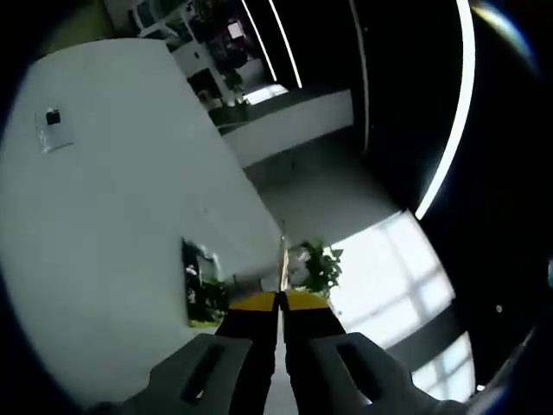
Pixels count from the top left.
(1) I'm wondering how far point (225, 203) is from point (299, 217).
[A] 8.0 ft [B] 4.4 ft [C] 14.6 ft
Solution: A
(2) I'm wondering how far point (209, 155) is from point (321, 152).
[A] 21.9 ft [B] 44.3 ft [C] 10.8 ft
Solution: C
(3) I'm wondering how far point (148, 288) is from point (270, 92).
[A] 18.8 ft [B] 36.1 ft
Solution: A
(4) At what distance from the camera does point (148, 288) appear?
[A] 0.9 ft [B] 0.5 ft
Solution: B
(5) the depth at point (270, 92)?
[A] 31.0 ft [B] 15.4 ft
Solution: B
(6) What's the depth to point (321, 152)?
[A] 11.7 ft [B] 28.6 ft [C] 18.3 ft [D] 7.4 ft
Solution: A
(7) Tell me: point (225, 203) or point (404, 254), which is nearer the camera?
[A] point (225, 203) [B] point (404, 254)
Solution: A
